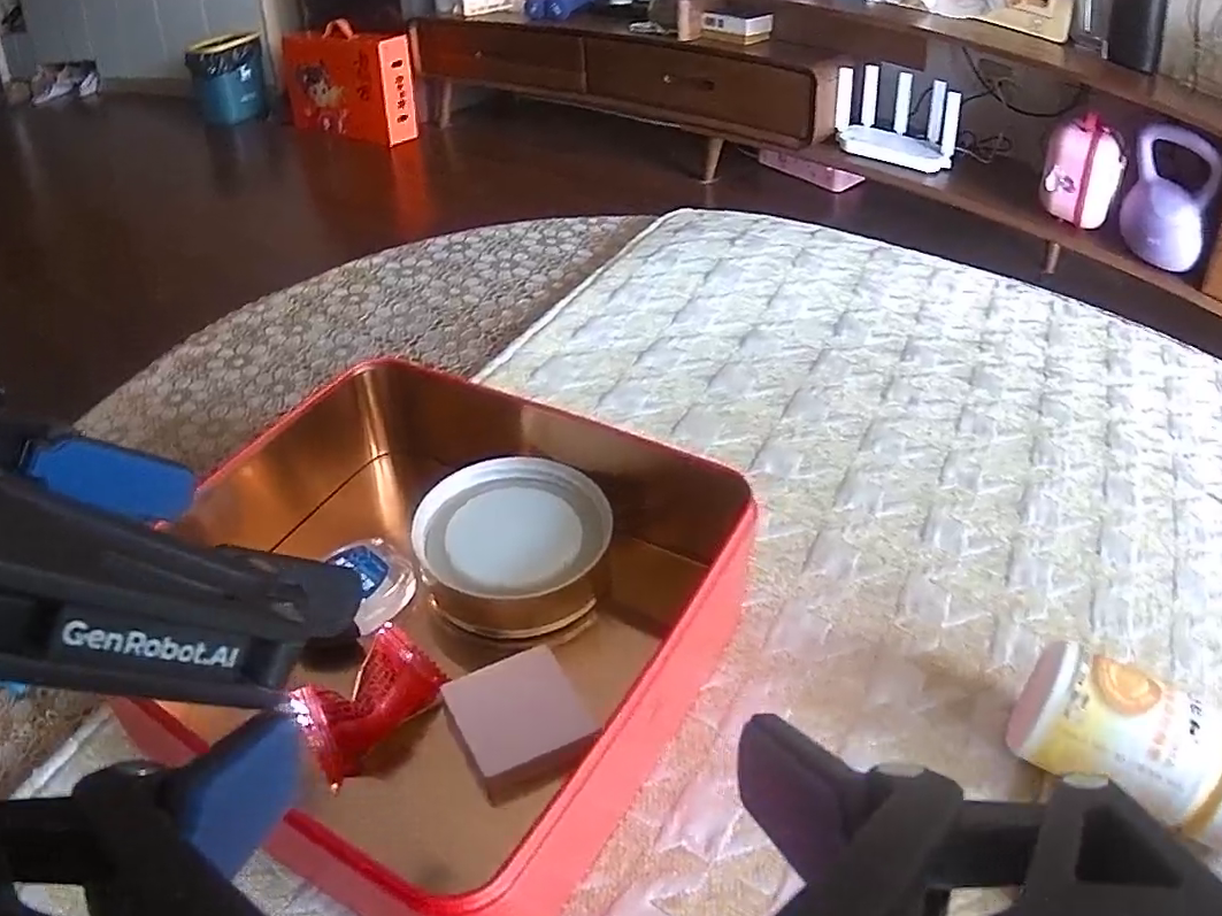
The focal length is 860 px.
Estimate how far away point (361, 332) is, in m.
0.509
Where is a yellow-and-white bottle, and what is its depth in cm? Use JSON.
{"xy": [1150, 736], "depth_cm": 21.8}
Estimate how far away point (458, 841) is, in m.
0.265
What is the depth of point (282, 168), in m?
2.142
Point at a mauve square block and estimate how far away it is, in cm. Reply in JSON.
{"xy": [524, 720], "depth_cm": 27.7}
